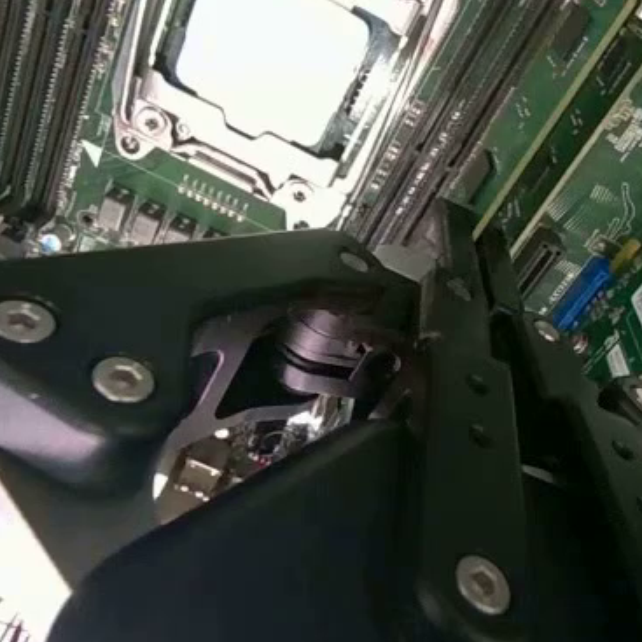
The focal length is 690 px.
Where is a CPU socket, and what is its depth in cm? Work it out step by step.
Location: (291, 23)
Opposite edges: (132, 10), (418, 79)
Size in the image = √((418 - 132)² + (79 - 10)²) = 294 px
True size ≈ 7.8 cm
Distance from the camera = focal length × true size / size in the image = 690 × 7.8 / 294 = 18.3 cm
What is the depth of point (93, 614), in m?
0.053
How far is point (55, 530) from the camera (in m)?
0.065
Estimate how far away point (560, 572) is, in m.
0.077
